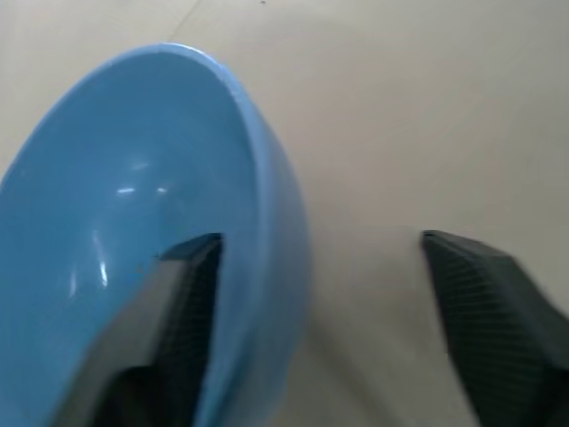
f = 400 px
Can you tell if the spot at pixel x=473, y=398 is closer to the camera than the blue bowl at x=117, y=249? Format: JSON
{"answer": true}
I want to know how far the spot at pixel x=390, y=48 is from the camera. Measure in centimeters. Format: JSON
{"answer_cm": 13.2}
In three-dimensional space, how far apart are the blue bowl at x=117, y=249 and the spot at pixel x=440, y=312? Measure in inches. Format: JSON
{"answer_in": 5.3}
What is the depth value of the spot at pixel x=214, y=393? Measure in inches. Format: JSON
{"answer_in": 2.9}
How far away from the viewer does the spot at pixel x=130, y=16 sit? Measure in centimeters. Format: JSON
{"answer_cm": 25.1}
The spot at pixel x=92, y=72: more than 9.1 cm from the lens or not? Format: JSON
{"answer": true}
